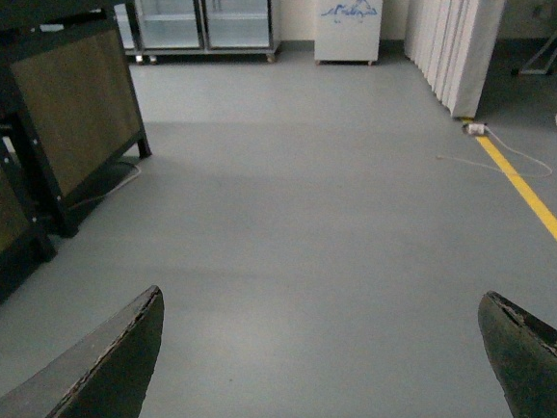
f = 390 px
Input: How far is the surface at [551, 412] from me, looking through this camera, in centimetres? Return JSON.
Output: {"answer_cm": 7.3}
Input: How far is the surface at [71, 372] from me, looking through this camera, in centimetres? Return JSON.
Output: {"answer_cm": 6.9}
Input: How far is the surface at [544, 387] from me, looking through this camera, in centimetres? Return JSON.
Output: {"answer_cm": 7.5}
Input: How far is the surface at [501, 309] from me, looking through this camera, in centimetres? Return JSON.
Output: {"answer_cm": 8.8}
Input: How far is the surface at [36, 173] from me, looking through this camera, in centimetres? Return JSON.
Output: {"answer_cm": 115.9}
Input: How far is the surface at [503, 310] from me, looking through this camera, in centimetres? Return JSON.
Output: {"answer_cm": 8.7}
